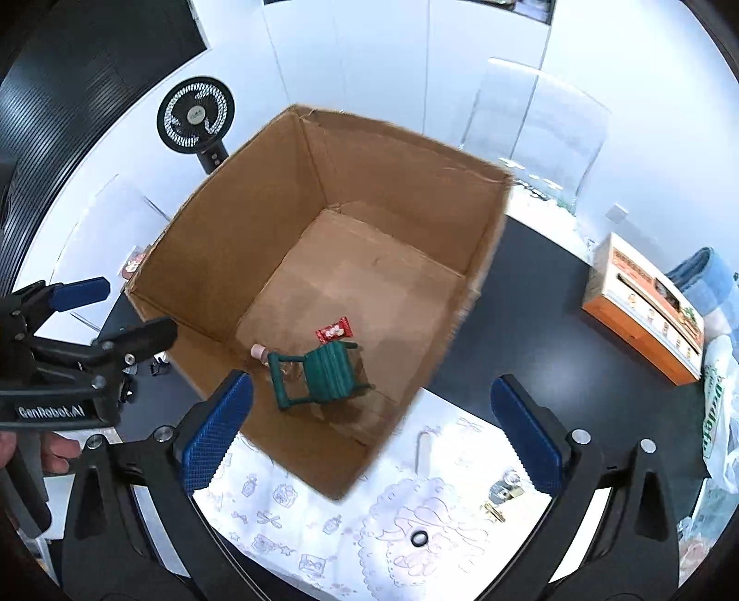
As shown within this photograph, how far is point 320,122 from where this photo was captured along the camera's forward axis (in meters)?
0.299

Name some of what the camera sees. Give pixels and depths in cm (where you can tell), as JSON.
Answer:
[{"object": "brass clasp", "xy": [495, 513], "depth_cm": 28.1}, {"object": "small ring", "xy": [419, 538]}]

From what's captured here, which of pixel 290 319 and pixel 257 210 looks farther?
pixel 290 319

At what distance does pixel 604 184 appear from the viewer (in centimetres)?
81.4

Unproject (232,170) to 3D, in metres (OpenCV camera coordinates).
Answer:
(-0.154, -0.137, 0.269)

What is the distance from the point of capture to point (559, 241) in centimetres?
73.0

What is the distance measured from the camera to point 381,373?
363mm

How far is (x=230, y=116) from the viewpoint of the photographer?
0.615 m

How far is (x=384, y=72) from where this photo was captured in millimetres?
963

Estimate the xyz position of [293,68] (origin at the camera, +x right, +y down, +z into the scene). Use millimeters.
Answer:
(-413, -1186, 1119)

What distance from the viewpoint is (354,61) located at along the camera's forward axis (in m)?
0.967

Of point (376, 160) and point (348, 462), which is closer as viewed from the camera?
point (348, 462)

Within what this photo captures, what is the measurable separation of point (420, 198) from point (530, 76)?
2.840 feet

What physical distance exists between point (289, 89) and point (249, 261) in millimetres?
1469

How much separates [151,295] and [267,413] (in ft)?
0.576

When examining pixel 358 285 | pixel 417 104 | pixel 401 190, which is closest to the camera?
pixel 401 190

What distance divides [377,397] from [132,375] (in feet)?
1.579

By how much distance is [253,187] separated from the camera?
310 mm
